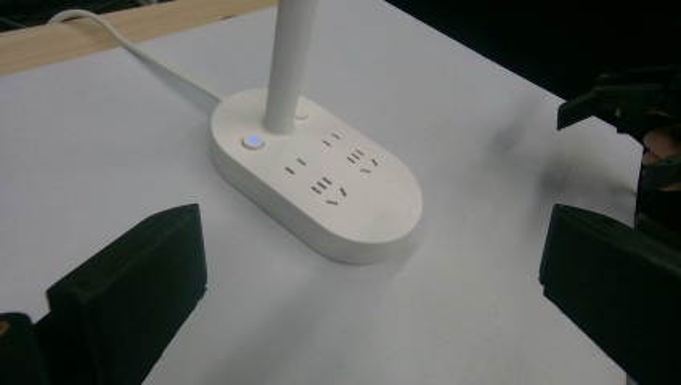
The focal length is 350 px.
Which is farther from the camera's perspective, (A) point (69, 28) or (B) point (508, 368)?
(A) point (69, 28)

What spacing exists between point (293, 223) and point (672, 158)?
0.267m

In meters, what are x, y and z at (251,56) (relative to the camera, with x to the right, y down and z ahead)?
(-0.097, -0.147, 0.376)

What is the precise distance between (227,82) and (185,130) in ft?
0.261

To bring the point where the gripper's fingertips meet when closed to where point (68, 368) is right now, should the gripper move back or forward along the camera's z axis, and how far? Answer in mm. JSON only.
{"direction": "back", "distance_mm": 59}

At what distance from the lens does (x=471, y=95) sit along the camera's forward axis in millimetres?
447

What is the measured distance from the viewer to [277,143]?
0.260 meters

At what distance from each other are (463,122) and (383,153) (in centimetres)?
16.6

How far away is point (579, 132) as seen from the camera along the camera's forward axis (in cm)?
45.9

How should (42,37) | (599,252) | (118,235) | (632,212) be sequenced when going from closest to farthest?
(599,252)
(118,235)
(42,37)
(632,212)

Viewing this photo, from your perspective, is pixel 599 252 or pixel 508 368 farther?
pixel 508 368

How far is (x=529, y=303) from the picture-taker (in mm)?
265

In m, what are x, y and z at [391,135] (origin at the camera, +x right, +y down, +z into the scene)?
(0.051, -0.058, 0.351)

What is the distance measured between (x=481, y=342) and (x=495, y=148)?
22.7cm

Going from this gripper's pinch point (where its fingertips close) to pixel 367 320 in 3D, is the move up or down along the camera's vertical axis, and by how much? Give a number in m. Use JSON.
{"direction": "down", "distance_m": 0.075}

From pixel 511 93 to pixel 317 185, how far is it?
1.202 feet

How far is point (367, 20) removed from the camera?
1.665ft

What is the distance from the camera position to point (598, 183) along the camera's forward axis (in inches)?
15.48

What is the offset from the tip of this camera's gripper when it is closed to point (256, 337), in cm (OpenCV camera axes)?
(-5.8, 7.6, 8.7)

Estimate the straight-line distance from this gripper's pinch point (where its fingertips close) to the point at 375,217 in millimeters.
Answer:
127

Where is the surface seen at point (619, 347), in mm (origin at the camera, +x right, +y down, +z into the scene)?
(56, 31, 69)

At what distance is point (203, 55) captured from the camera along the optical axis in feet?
1.170

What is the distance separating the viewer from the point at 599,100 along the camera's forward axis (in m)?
0.311

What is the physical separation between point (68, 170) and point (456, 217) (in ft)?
0.975

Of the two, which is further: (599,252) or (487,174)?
(487,174)

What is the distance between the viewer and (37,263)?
0.643ft

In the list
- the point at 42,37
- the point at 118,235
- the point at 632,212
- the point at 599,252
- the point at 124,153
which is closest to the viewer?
the point at 599,252
